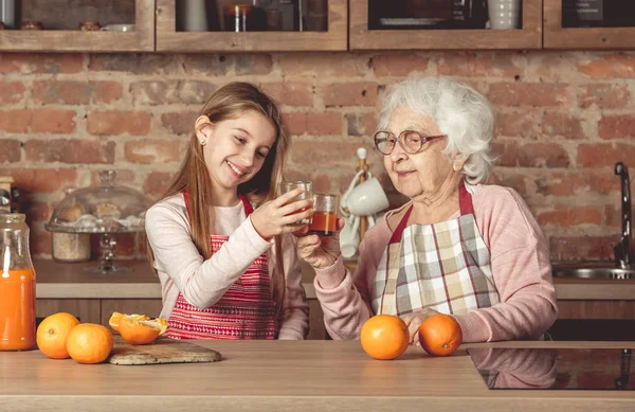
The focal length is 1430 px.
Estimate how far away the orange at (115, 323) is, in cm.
287.5
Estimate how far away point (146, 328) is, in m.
2.837
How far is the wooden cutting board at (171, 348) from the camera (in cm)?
275.2
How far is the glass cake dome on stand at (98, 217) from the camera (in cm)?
414.4
